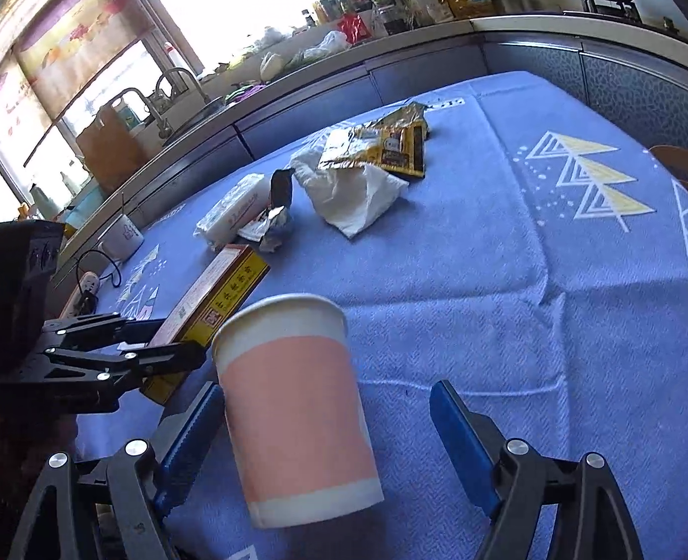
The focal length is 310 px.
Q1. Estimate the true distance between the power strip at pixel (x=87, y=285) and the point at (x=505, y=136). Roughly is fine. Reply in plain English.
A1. About 81cm.

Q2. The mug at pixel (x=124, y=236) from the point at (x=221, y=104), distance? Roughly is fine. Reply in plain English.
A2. My estimate is 51cm.

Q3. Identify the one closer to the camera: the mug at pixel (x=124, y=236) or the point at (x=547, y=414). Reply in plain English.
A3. Going with the point at (x=547, y=414).

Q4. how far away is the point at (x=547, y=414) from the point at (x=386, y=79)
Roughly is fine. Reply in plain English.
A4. It comes to 84cm.

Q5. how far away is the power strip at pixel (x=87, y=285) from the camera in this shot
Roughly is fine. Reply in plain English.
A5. 53cm, roughly.

